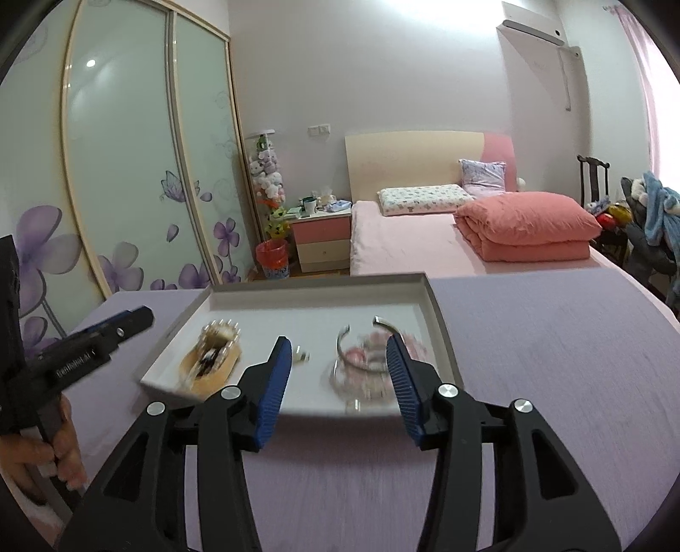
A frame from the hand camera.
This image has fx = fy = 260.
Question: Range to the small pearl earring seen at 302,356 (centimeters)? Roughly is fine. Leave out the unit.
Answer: 27

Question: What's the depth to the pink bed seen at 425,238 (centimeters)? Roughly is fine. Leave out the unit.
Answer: 130

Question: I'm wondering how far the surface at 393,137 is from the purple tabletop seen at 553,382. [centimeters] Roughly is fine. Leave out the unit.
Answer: 205

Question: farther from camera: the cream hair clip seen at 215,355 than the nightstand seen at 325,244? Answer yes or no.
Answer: No

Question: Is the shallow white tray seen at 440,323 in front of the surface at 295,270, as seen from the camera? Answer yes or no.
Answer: Yes

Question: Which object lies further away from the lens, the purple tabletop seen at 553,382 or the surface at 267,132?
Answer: surface at 267,132

